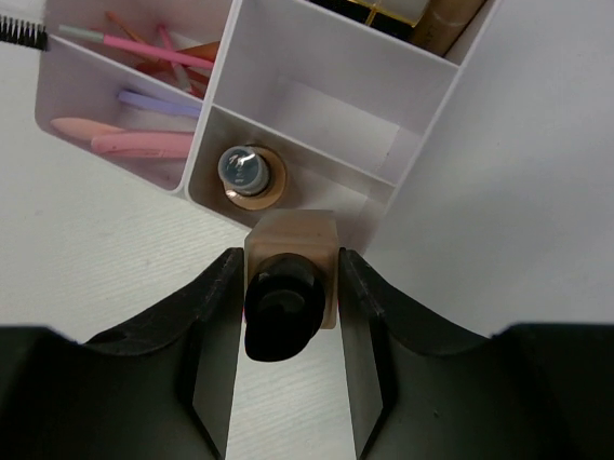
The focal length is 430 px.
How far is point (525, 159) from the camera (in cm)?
26.8
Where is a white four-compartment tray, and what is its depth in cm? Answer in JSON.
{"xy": [309, 84], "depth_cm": 27.3}
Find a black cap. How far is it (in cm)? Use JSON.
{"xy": [285, 293], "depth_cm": 11.2}
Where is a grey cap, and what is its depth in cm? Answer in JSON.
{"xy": [244, 173], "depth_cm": 18.3}
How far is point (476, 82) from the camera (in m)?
0.275
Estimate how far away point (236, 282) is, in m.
0.121
